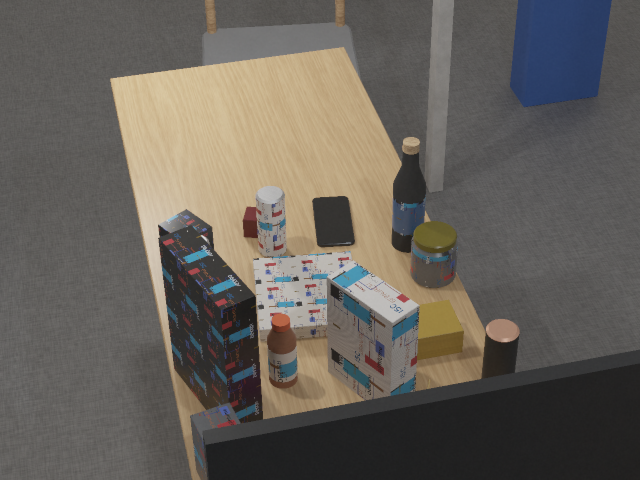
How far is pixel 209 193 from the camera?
2502 mm

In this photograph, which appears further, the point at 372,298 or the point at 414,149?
the point at 414,149

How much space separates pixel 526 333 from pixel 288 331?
147.1cm

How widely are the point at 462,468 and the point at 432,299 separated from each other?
84.4cm

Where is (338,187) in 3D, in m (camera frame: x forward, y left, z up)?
(2.511, -0.037, 0.105)

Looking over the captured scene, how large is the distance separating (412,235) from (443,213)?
1.458 meters

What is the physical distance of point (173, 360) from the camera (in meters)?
2.106

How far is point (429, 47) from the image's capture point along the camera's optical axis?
4.518m

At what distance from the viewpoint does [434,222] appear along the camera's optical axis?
7.424ft

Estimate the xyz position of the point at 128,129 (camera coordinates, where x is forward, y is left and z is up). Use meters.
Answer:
(2.681, 0.408, 0.236)

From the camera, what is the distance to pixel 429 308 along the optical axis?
2.154m

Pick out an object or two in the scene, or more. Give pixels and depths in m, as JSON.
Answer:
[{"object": "can", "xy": [500, 348], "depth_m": 1.984}]

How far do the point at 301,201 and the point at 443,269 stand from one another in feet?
1.222

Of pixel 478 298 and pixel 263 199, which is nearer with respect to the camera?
pixel 263 199

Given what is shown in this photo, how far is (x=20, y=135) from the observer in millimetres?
4119

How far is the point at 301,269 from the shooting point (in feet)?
7.458

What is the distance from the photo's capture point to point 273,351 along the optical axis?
2.034 m

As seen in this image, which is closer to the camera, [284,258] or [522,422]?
[522,422]
